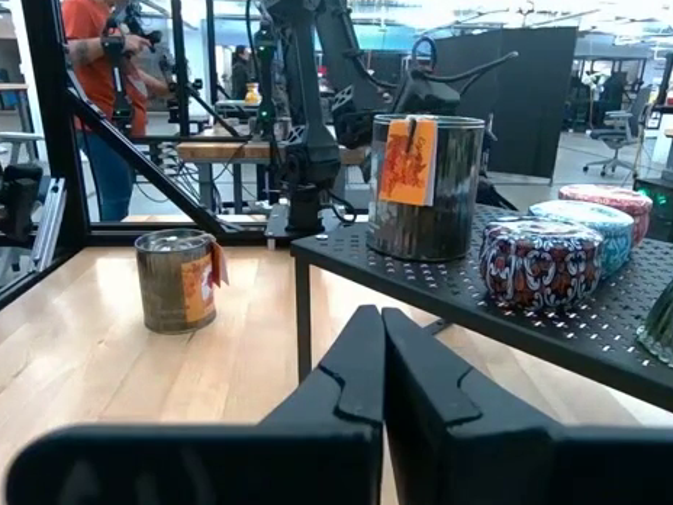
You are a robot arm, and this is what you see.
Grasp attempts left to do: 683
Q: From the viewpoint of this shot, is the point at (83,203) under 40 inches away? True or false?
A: true
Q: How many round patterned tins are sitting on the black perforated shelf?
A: There are three round patterned tins on the shelf.
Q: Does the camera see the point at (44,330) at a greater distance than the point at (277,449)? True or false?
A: true
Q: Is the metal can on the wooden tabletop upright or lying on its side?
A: Upright.
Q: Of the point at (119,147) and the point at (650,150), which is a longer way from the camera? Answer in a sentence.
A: Of the point at (119,147) and the point at (650,150), the one farther from the camera is the point at (650,150).
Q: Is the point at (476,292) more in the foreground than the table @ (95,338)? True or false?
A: true
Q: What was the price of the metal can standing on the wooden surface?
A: Can't tell from the photo.
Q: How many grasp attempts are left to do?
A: There are 683 grasp attempts left to do.
